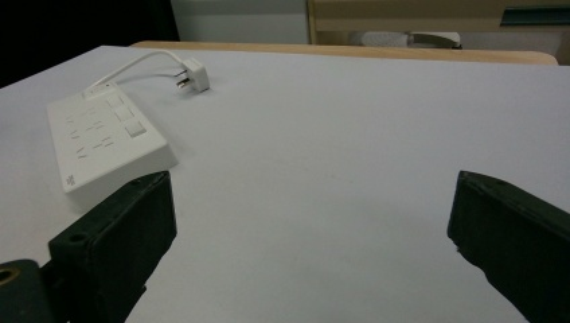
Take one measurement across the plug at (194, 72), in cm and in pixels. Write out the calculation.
Real size ≈ 3.4 cm
Edges: (192, 87), (196, 60)
Size in the image = √((196 − 192)² + (87 − 60)²) = 27 px
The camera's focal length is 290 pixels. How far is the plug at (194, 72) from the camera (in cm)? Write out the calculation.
Depth = focal length × real size / size in the image = 290 × 3.4 / 27 = 36.5 cm
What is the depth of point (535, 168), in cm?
20.4
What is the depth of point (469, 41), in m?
1.403
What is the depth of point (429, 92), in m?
0.303
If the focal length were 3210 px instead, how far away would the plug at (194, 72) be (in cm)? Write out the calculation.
Depth = focal length × real size / size in the image = 3210 × 3.4 / 27 = 404.2 cm
